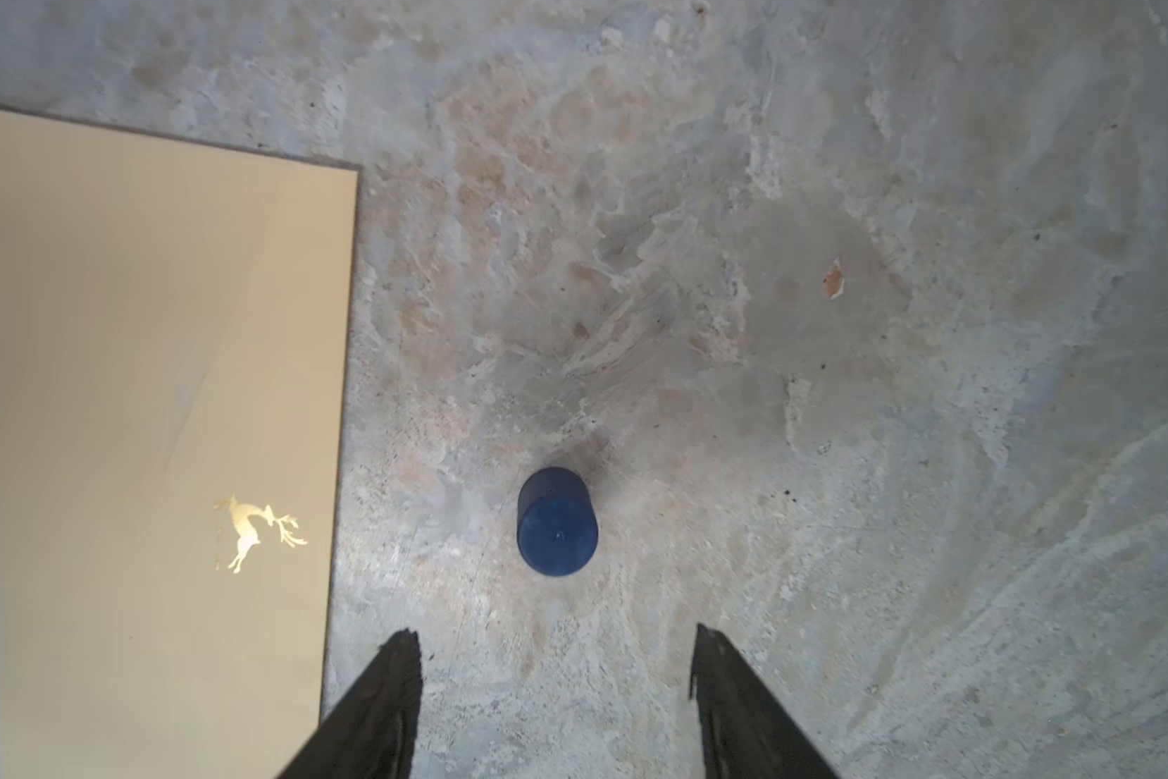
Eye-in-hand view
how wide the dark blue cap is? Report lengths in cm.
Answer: 2.4 cm.
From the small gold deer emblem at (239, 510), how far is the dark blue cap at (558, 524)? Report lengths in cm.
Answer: 10.8 cm.
